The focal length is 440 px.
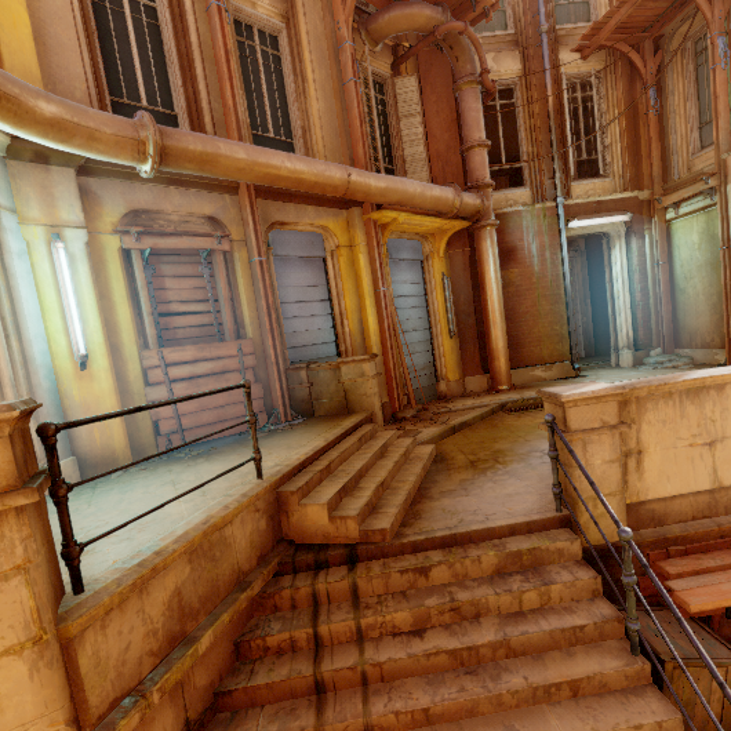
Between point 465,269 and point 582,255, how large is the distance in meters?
5.12

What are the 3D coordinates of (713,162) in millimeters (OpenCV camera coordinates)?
(7672, -4452, 9655)

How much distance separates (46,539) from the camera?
2.46m

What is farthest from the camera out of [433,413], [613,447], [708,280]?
[708,280]

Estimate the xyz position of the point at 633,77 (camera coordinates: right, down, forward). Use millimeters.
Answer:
(6778, -7217, 11219)

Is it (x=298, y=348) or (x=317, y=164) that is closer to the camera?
(x=317, y=164)

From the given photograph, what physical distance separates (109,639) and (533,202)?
12.3m

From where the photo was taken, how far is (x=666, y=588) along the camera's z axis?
411 cm

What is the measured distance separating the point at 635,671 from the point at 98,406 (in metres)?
6.25

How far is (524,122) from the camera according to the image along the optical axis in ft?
37.8

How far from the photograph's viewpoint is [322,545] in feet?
14.1

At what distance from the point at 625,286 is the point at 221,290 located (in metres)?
10.4

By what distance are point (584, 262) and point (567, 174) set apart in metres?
3.32

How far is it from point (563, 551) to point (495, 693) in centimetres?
141

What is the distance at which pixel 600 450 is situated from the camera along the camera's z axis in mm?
4043

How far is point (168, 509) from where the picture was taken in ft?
13.0

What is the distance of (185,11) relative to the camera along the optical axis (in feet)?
23.8

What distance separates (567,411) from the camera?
4011 millimetres

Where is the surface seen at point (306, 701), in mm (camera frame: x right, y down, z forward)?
(-439, 2545, 3248)

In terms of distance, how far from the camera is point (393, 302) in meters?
9.37

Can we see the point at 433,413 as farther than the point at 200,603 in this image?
Yes

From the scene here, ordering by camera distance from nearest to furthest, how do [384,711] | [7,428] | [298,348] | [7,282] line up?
[7,428] < [384,711] < [7,282] < [298,348]

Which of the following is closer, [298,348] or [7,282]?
[7,282]
